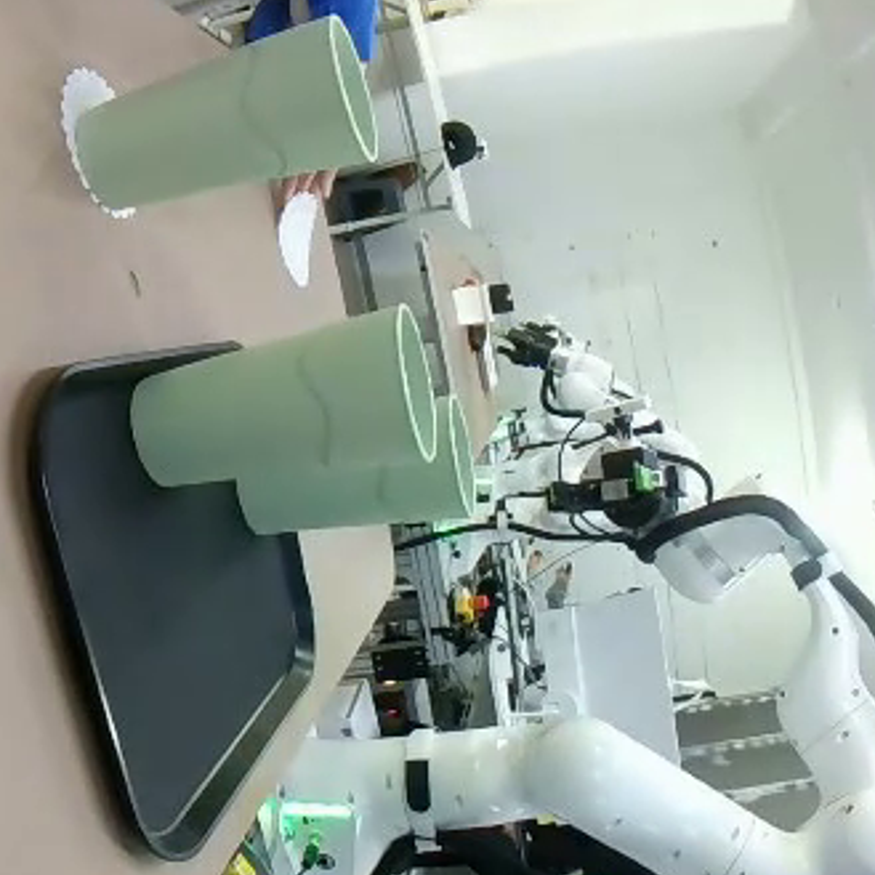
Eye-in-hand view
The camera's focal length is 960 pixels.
The cups located at (280, 413): how long? Use millimetres. A rough figure will do. Leave out the unit.
=> 167
Any idea how wide the cups located at (280, 413) is? Use millimetres. A rough figure will do. Leave out the unit.
=> 66
Depth of the tray located at (176, 652) from the viewer? Use millimetres. A rough figure will do. Leave out the unit.
=> 550
From the tray located at (176, 652), how far is the cups located at (280, 413)? Use millimetres. A rough figure will do. Leave out the unit.
=> 153
